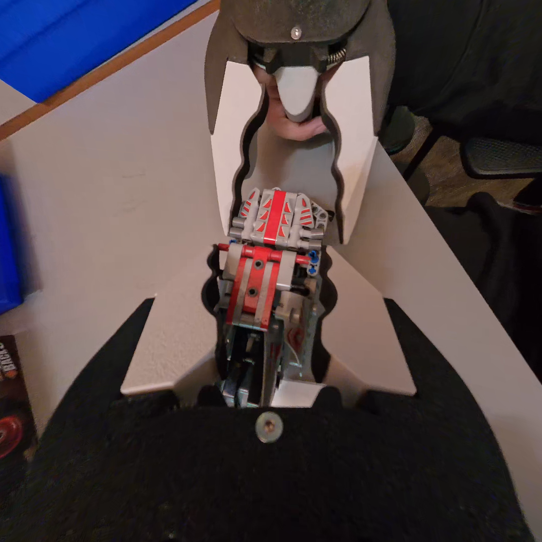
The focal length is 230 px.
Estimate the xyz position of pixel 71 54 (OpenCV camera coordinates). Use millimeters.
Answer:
(-246, -266, 280)

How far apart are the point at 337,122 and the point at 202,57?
25.5 cm

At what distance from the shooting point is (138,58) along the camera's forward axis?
0.29m

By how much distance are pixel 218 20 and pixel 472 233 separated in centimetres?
32.5

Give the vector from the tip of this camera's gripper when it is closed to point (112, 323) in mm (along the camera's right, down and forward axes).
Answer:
(-168, 70, 88)

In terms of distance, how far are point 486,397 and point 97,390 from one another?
25.3cm

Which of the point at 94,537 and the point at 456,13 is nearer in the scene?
the point at 94,537

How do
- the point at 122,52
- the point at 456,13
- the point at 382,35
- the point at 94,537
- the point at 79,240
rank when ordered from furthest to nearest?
the point at 122,52, the point at 79,240, the point at 456,13, the point at 382,35, the point at 94,537

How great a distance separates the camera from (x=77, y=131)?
0.951ft

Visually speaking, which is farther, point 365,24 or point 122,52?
point 122,52

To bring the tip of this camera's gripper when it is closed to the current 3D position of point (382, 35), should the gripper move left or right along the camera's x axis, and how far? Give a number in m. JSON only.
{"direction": "right", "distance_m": 0.059}

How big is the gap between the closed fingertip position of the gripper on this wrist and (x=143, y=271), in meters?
0.17

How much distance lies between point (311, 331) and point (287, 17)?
207 mm

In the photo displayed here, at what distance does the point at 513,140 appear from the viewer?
0.24 metres

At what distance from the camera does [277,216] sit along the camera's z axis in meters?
0.15

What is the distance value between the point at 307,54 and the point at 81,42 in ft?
1.07

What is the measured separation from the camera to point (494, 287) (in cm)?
23.7

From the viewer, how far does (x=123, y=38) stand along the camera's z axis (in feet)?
0.96

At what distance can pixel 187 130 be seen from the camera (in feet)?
0.86

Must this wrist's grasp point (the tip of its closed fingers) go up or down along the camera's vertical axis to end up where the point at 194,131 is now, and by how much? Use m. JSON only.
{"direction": "up", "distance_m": 0.145}

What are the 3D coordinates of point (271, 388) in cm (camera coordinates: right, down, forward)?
(0.0, 7.2, 13.9)

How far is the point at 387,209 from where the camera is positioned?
0.21 meters

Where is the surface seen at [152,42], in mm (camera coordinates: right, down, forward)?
(-153, -294, 292)

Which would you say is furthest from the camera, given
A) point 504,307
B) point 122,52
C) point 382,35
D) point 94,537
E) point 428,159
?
point 428,159

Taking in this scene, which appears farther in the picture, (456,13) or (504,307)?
(504,307)

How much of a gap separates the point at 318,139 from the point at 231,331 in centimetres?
21.2

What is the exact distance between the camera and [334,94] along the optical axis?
0.13m
